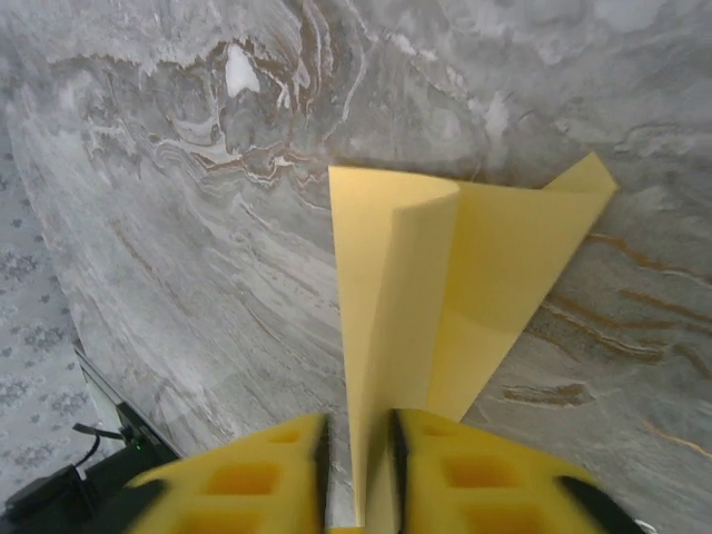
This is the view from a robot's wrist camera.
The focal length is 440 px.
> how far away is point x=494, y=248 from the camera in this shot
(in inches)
approx. 4.1 in
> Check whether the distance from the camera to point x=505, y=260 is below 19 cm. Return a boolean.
true
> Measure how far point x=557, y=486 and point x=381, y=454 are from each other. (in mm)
approx. 47 mm
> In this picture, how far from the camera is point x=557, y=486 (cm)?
approx. 6.0 cm
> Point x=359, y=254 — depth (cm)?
approx. 14.1 cm
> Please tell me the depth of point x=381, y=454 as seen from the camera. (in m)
approx. 0.100 m
